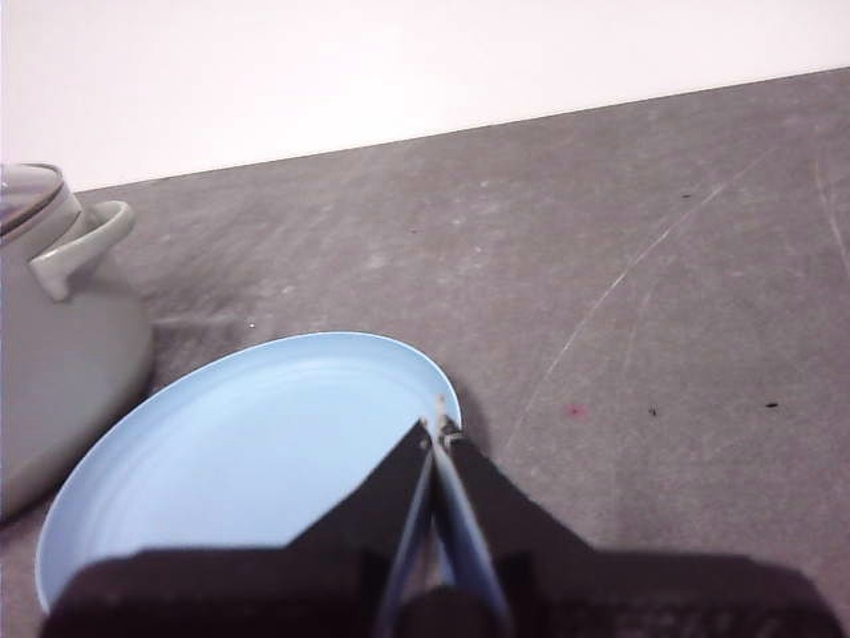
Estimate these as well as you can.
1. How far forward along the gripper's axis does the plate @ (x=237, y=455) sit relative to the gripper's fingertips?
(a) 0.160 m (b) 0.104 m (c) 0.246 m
a
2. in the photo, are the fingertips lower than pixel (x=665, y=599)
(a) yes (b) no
b
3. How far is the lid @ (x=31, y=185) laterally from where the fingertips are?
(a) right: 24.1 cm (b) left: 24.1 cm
b
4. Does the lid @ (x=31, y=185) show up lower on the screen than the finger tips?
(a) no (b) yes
a
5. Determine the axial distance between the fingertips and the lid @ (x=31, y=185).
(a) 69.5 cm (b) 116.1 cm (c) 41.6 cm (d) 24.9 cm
d
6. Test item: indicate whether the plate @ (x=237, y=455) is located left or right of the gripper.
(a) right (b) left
b
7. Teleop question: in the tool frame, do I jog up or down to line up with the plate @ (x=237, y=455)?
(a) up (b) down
b
